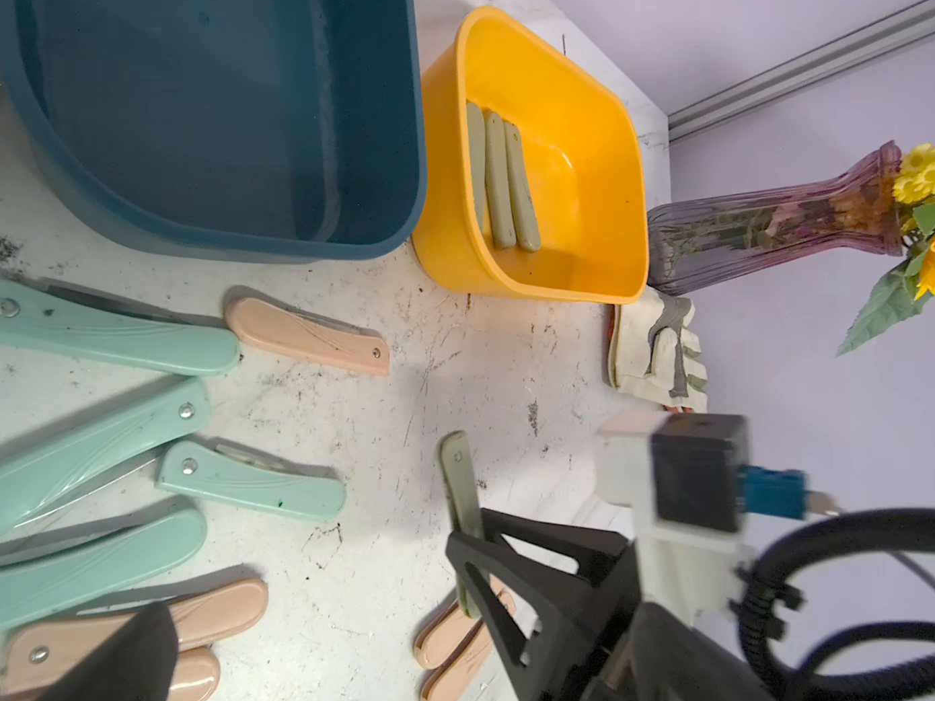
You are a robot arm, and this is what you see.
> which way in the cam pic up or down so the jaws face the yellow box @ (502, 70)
Camera frame says up.
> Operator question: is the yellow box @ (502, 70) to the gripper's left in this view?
No.
